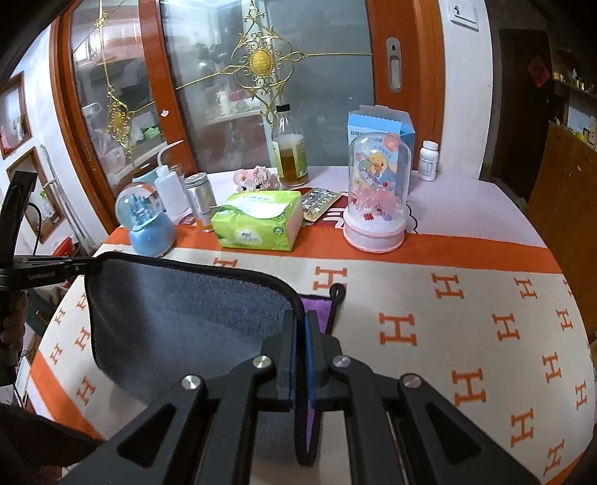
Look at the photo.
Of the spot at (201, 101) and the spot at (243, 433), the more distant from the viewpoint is the spot at (201, 101).
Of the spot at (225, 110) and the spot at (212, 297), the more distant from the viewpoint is the spot at (225, 110).
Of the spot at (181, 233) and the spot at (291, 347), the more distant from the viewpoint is the spot at (181, 233).
